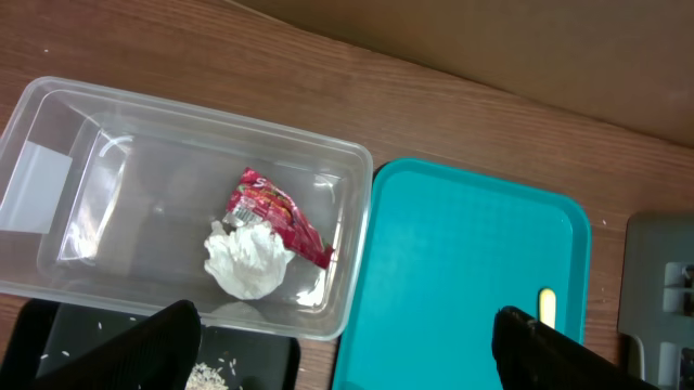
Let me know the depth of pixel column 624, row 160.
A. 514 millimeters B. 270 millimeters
A.
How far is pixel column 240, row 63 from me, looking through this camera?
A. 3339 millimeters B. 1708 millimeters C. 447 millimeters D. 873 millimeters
C.
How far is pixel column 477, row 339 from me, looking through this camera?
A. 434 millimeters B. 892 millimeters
A.
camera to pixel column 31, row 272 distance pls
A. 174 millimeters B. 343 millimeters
B.
